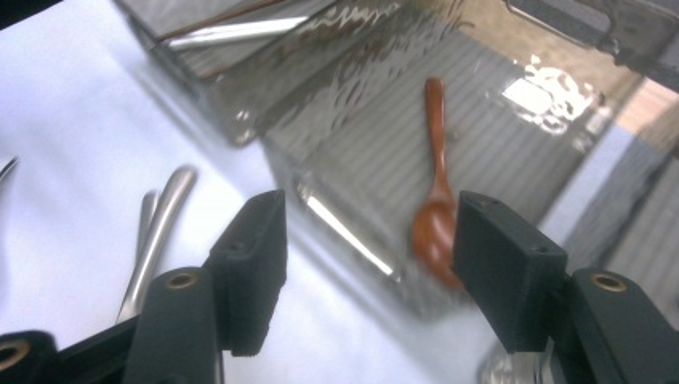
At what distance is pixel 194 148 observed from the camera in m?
0.284

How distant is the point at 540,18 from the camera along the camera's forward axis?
0.969 feet

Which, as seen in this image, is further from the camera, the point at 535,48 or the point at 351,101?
the point at 535,48

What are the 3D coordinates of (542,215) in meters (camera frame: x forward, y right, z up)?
(0.253, 0.148, -0.017)

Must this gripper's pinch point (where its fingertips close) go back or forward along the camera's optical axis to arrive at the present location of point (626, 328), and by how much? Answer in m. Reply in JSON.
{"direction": "back", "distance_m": 0.060}

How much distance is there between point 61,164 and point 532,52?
0.416 meters

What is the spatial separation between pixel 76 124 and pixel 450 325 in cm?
33.8

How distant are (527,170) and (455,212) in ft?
0.260

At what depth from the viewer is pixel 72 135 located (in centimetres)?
29.1

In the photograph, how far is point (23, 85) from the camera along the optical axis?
0.315m

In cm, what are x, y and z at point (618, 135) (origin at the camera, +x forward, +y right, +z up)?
(28.3, 22.9, 4.7)

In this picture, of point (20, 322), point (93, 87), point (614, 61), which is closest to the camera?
point (20, 322)

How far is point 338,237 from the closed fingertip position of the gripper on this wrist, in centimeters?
13.6

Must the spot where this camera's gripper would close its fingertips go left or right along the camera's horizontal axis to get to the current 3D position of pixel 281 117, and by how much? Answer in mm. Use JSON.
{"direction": "left", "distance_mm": 46}

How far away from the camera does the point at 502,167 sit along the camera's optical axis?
10.64 inches

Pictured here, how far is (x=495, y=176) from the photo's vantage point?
26.6cm

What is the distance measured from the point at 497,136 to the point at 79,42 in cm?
40.1

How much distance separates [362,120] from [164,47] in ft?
0.505

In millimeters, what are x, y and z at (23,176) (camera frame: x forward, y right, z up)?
(273, -250, 12)

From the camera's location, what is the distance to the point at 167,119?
0.297 metres

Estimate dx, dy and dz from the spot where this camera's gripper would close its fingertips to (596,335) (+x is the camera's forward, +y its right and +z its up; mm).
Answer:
(-59, 31, -16)

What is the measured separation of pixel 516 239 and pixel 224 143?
25.4 centimetres

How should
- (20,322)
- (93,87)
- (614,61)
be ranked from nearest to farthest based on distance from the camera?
(20,322) → (614,61) → (93,87)

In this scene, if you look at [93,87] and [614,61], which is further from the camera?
[93,87]

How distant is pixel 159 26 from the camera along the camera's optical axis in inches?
12.69

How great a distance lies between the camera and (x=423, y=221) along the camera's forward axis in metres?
0.226

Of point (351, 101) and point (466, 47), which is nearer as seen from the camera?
point (351, 101)
